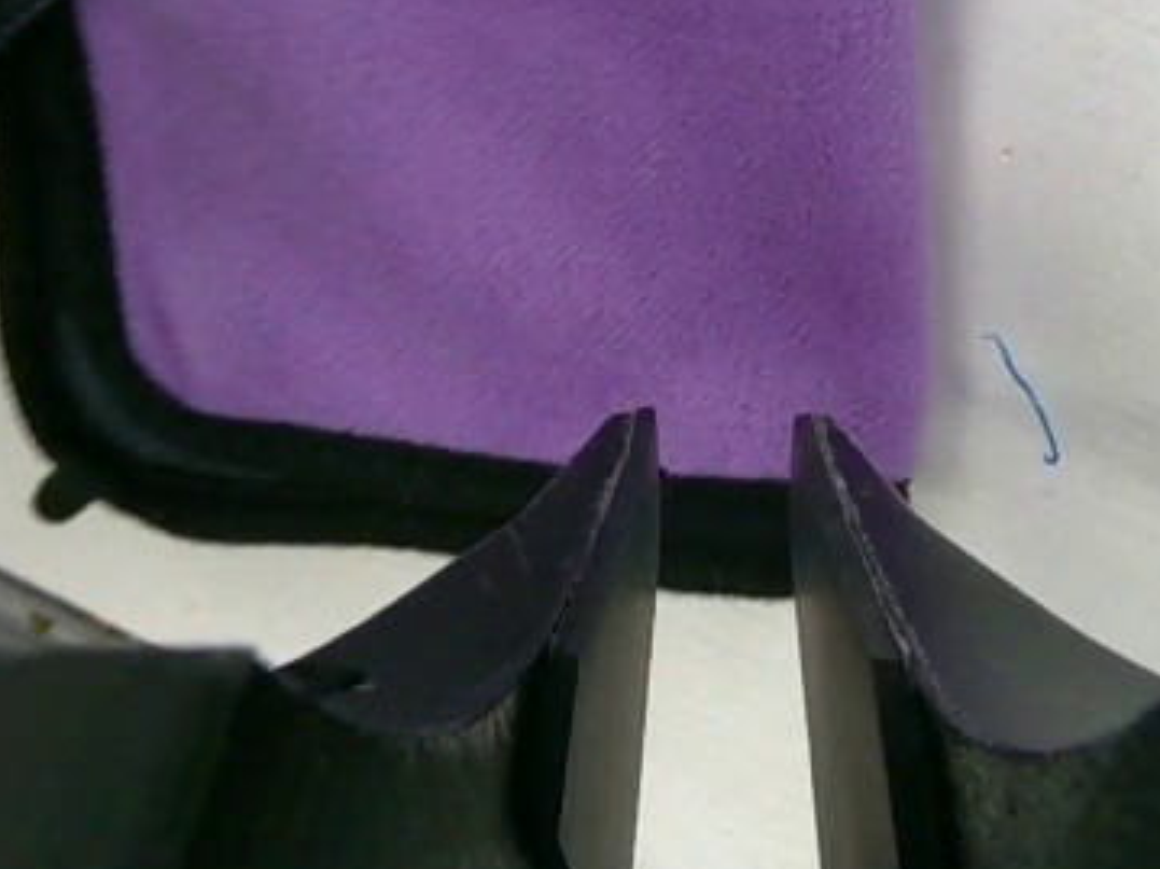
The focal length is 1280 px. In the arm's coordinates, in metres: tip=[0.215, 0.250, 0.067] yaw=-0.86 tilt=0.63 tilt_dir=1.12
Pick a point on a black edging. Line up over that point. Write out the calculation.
Black edging: pixel (208, 479)
Going straight down, the gripper lands at: (807, 324)
Error right in the picture: about -0.104 m
Error up in the picture: about -0.035 m
Picture right, in the arm's axes = (cos(yaw), sin(yaw)) = (cos(-0.86), sin(-0.86)) = (0.652, -0.758)
Picture up, in the arm's axes = (-sin(yaw), cos(yaw)) = (0.758, 0.652)
Move = error right * picture right + error up * picture up = -0.104 * (0.652, -0.758) + (-0.035) * (0.758, 0.652) = (-0.094, 0.056) m
New position = tip + move = (0.215, 0.250) + (-0.094, 0.056) = (0.121, 0.306) m
Distance to move = sqrt((-0.094)^2 + 0.056^2) = 0.109 m
Lined up before moving (within 0.02 m)? 0.109 >= 0.02, so no
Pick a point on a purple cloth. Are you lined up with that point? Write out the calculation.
Purple cloth: pixel (502, 37)
Going straight down, the gripper lands at: (807, 324)
Error right in the picture: about -0.046 m
Error up in the picture: about 0.042 m
Picture right, in the arm's axes = (cos(yaw), sin(yaw)) = (cos(-0.86), sin(-0.86)) = (0.652, -0.758)
Picture up, in the arm's axes = (-sin(yaw), cos(yaw)) = (0.758, 0.652)
Move = error right * picture right + error up * picture up = -0.046 * (0.652, -0.758) + 0.042 * (0.758, 0.652) = (0.002, 0.062) m
New position = tip + move = (0.215, 0.250) + (0.002, 0.062) = (0.217, 0.312) m
Distance to move = sqrt(0.002^2 + 0.062^2) = 0.062 m
Lined up (within 0.02 m)? 0.062 >= 0.02, so no
